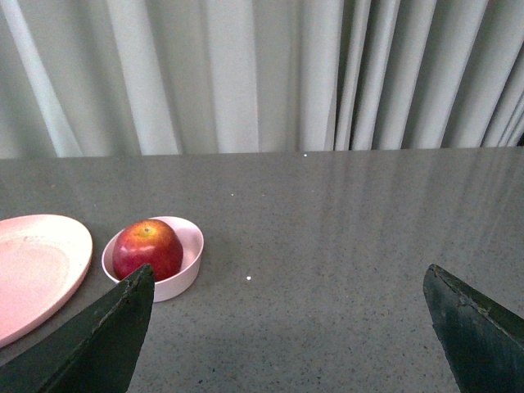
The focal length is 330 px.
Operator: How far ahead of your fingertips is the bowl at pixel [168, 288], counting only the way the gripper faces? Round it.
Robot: It's 18 cm.
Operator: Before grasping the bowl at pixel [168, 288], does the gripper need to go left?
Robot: Yes.
